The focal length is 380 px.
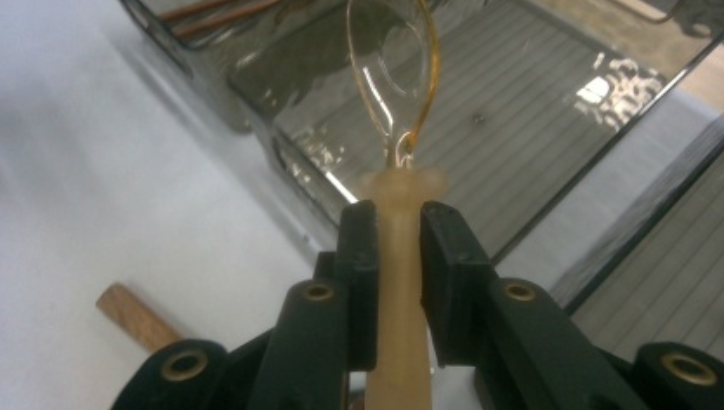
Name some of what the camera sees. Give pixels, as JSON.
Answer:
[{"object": "spoon", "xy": [391, 127]}]

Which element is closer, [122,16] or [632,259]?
[632,259]

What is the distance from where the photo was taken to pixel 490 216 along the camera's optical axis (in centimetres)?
23.1

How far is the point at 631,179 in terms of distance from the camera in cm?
24.1

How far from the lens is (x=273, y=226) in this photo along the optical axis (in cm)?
23.5

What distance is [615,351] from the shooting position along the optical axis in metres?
0.194

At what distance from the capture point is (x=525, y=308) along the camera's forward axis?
65 mm

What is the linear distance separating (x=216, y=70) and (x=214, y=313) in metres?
0.137

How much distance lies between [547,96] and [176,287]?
0.914ft

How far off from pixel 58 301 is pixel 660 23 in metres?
0.429

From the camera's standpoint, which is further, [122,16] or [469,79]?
[122,16]

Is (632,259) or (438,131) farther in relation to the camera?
(438,131)

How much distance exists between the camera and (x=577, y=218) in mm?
231

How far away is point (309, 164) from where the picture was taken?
0.164m

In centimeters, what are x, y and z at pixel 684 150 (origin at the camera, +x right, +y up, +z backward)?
(21.5, 3.6, -24.8)

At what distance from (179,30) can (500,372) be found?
34.1cm

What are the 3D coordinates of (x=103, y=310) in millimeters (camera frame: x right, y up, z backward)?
(-144, -58, -208)

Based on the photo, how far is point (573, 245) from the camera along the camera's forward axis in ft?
0.731
